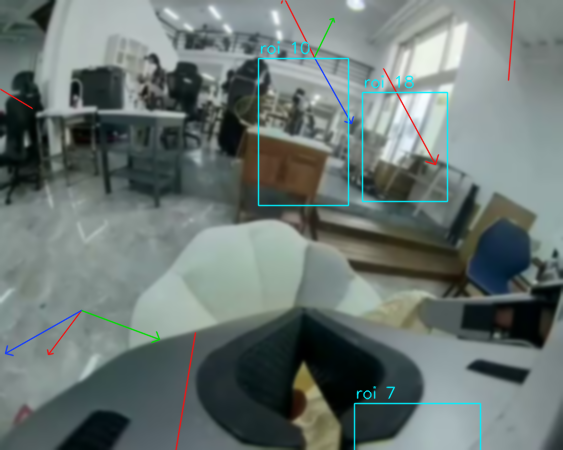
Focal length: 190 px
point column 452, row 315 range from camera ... 0.1 m.
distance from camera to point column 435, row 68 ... 2.6 m.
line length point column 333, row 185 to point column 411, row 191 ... 1.6 m.
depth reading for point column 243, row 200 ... 1.5 m.
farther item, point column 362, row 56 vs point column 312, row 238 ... Point column 362, row 56.
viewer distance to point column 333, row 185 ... 2.2 m.
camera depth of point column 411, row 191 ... 2.7 m.
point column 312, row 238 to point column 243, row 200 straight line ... 0.7 m.
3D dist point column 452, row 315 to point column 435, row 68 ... 5.4 m.
